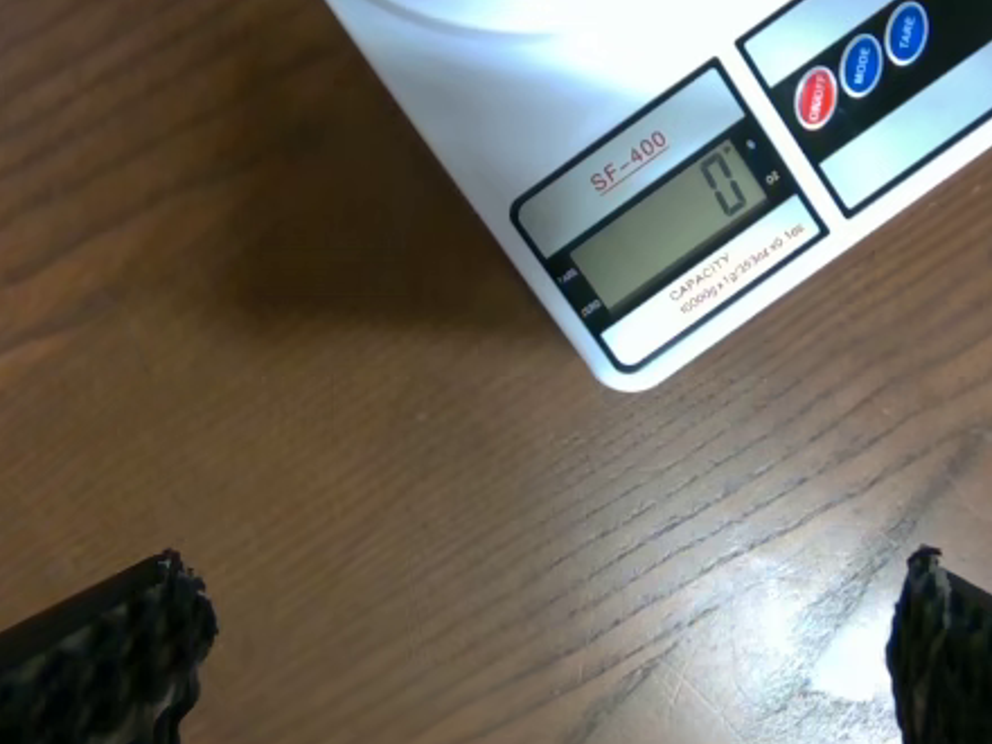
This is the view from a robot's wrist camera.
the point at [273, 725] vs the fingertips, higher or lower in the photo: lower
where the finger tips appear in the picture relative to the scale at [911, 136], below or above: below
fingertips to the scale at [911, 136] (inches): 6.5
